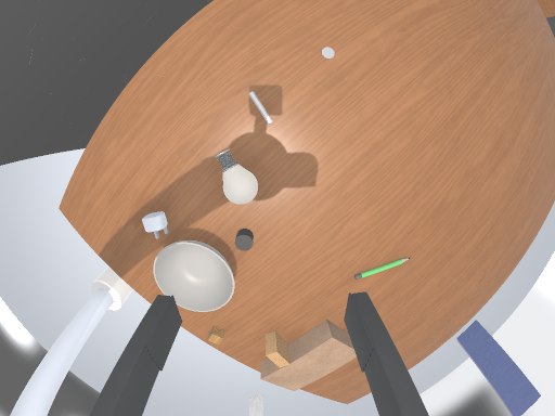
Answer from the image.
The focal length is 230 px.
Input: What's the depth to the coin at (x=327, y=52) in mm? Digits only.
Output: 295
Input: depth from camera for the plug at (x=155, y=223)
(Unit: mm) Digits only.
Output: 331
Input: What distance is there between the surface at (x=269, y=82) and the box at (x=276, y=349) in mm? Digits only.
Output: 493
